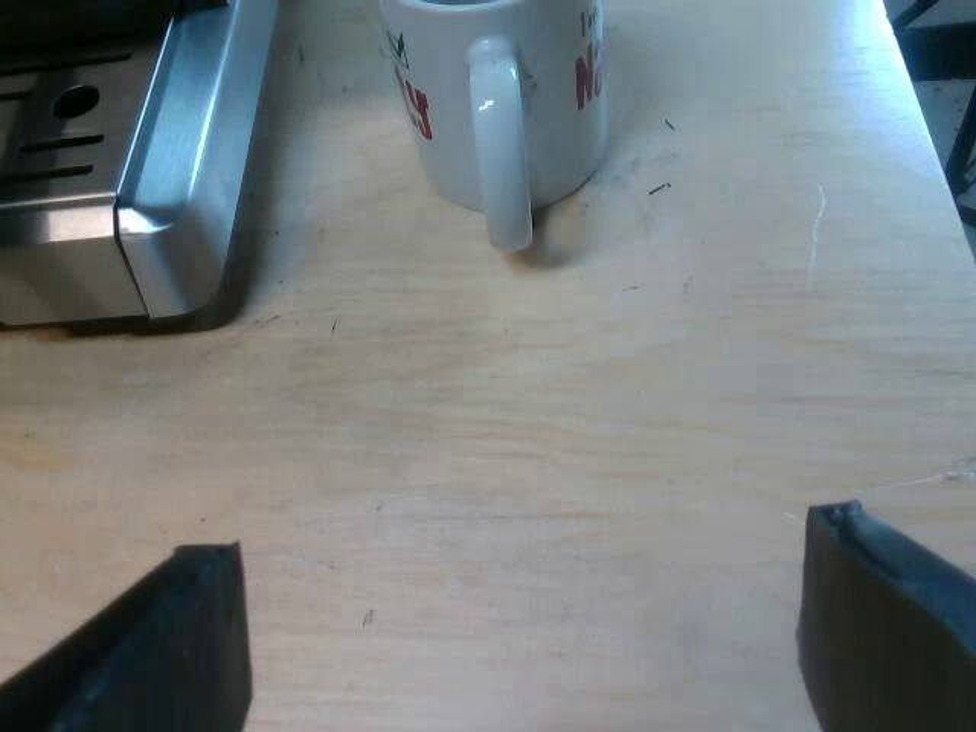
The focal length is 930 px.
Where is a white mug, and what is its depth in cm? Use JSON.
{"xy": [499, 77], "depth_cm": 30.2}
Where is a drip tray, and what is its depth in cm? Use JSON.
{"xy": [127, 118], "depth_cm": 35.3}
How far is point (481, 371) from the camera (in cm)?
33.8
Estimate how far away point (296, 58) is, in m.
0.452
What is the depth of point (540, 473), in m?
0.311
